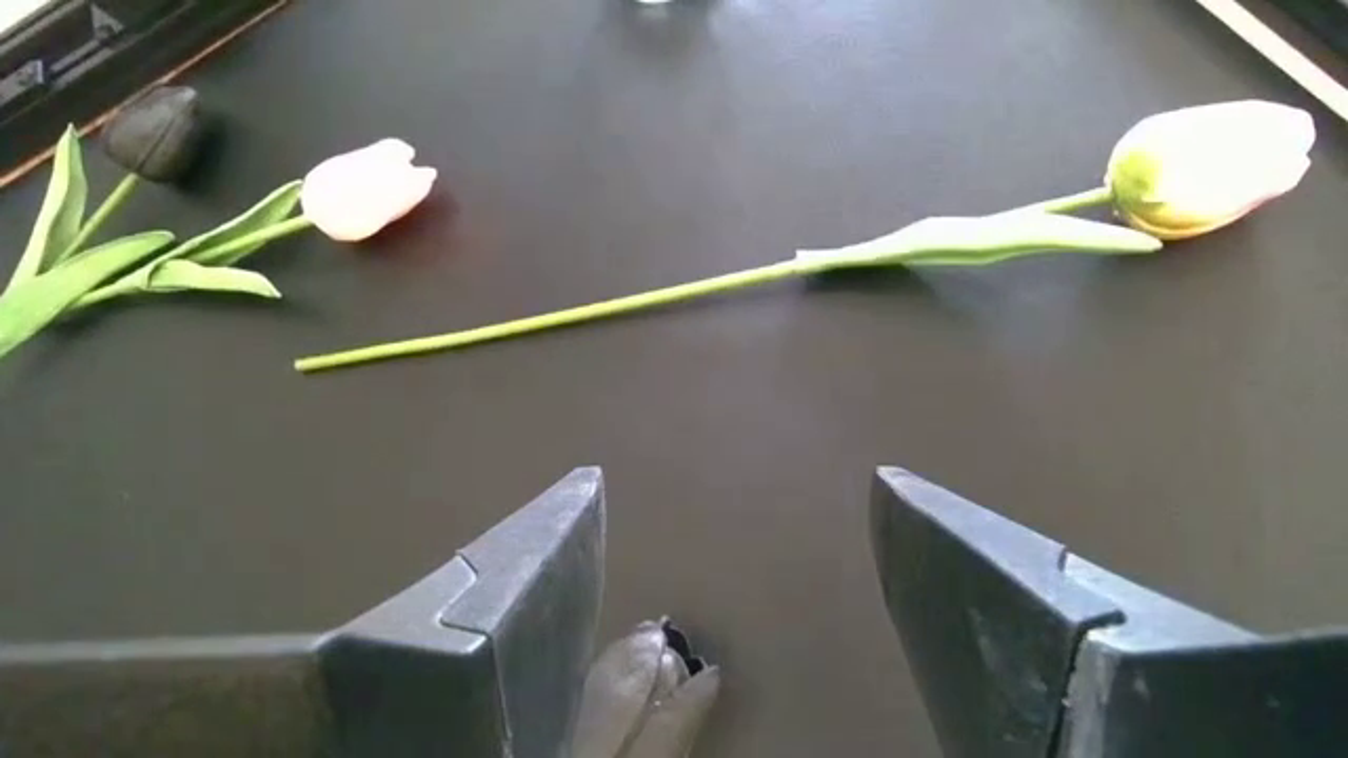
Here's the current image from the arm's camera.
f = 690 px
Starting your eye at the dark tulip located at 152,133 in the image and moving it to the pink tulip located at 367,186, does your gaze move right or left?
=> right
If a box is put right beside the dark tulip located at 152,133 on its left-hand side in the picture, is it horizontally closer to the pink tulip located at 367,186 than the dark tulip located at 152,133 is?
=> no
